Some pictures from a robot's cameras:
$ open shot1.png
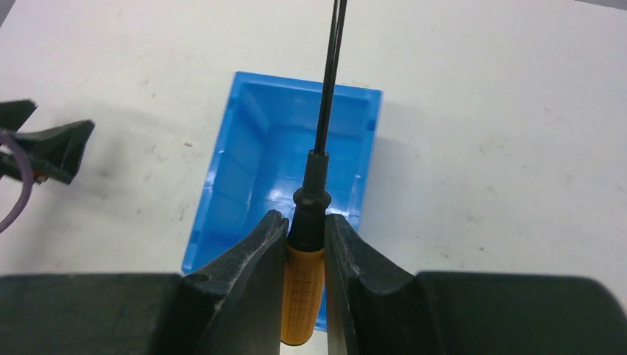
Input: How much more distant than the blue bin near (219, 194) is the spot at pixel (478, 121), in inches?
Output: 3.2 inches
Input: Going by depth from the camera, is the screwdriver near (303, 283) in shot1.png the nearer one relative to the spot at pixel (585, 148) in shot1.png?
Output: yep
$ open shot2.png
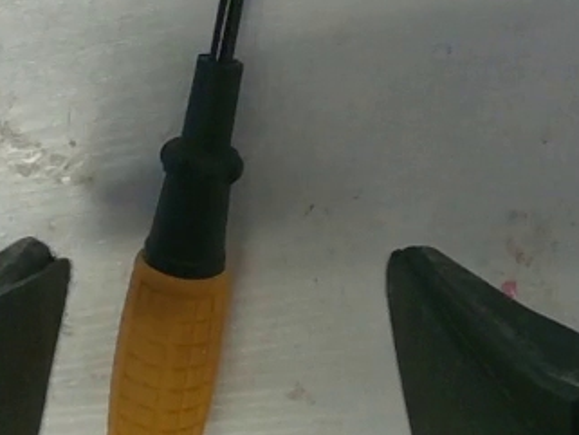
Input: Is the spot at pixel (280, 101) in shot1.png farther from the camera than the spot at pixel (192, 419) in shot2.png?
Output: yep
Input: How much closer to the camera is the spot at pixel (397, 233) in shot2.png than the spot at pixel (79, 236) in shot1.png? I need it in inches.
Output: 10.3 inches
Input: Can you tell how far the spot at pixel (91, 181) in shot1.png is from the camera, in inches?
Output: 17.5 inches
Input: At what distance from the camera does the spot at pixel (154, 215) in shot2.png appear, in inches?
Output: 6.1 inches
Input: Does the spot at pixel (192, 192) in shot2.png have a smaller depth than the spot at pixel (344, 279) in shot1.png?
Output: nope
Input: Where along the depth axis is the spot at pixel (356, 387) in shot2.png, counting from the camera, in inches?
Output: 7.2 inches
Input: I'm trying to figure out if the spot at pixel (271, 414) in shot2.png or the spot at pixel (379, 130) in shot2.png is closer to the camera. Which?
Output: the spot at pixel (379, 130) in shot2.png
